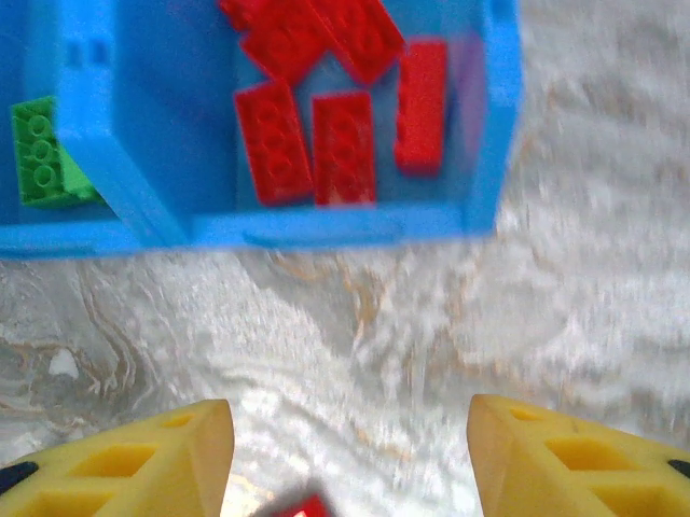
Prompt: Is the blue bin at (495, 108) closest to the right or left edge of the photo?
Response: right

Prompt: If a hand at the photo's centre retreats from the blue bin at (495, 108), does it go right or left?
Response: left

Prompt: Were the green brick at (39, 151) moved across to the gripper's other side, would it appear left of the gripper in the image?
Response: no

